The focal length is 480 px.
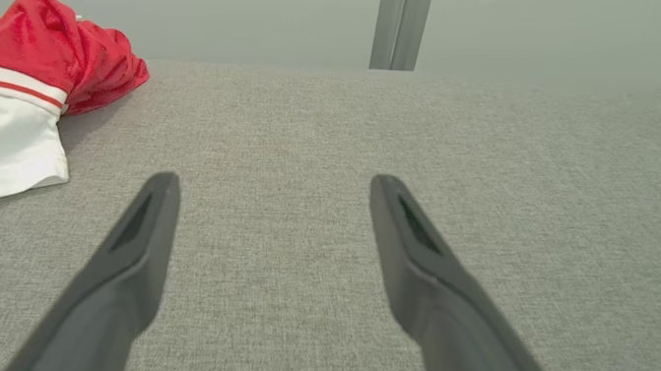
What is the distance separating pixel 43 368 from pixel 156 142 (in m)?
0.272

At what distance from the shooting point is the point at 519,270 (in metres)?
0.262

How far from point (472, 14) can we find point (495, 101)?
1.264ft

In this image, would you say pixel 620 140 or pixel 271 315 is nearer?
pixel 271 315

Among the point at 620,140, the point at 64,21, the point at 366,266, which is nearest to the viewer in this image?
the point at 366,266

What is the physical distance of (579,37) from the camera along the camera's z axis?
80.0 cm

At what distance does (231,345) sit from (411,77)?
0.331 metres

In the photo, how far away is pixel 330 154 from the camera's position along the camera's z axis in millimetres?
323

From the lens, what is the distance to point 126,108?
0.346m

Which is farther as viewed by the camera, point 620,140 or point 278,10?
point 278,10

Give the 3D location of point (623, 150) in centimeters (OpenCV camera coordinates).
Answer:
(20.9, -2.6, 37.6)

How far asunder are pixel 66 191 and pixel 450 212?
22.4cm

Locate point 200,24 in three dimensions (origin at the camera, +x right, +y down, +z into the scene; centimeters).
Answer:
(-19.8, -24.8, 70.6)

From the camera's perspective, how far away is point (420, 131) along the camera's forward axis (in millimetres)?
362

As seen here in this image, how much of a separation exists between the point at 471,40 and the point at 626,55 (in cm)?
25.8

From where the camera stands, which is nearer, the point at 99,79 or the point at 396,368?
the point at 396,368

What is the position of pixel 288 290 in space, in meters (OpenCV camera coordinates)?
(-0.020, 0.050, 0.231)

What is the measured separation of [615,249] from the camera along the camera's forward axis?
0.284 metres

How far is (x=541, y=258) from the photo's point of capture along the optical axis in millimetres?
270

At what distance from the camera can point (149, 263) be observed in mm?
79

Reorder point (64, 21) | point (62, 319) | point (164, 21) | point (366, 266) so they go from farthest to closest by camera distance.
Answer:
point (164, 21) > point (64, 21) > point (366, 266) > point (62, 319)

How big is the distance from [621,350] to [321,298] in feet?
0.438

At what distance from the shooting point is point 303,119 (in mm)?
358
